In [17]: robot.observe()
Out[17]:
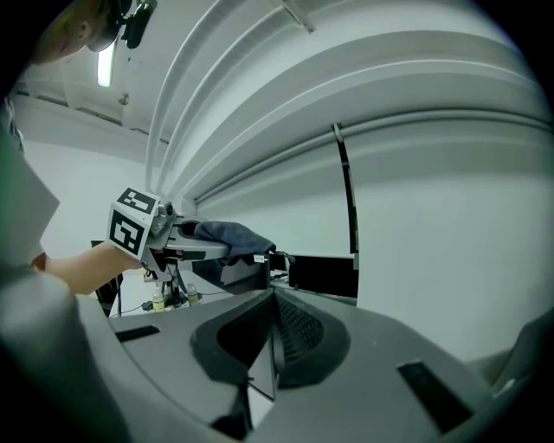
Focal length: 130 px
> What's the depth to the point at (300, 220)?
25.0 inches
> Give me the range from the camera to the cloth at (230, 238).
8.0 inches
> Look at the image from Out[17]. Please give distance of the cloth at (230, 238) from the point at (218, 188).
45.0 inches
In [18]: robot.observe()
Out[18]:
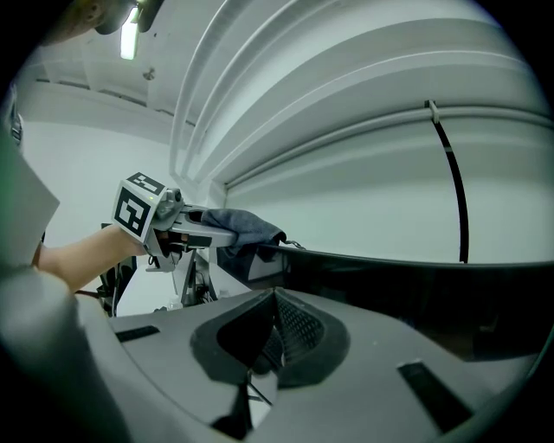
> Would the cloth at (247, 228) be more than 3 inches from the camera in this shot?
yes
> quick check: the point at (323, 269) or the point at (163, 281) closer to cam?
the point at (323, 269)
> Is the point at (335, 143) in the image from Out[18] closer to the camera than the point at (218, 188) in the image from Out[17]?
yes
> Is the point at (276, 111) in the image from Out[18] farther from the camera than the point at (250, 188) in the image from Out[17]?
no
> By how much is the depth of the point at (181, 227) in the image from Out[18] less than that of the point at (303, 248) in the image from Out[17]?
17.5 inches
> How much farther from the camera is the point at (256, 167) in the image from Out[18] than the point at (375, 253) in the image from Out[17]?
24.1 inches
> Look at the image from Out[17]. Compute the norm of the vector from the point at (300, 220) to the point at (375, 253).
14.1 inches
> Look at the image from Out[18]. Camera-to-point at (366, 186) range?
17.8 inches
